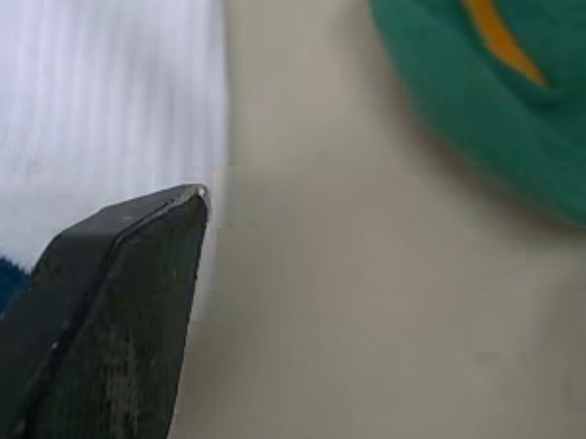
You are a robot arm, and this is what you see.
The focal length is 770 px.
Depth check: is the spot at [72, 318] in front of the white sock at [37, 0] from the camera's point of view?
yes

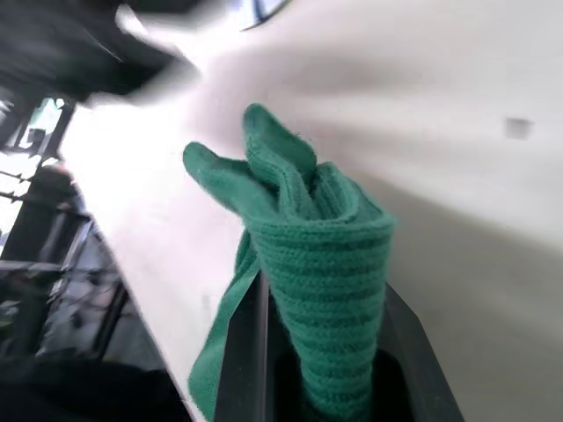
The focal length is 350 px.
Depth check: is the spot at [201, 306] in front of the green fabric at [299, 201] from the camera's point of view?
no

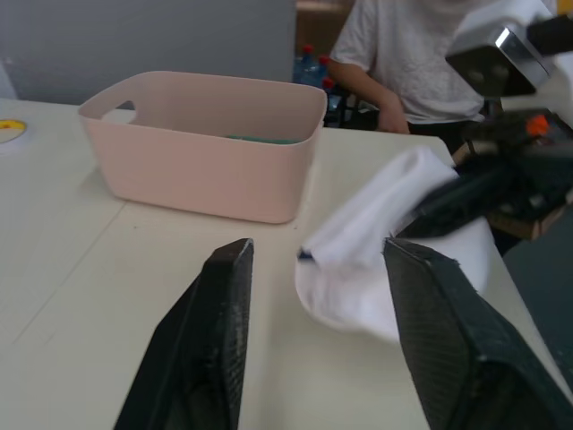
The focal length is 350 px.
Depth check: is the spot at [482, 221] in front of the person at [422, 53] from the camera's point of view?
yes

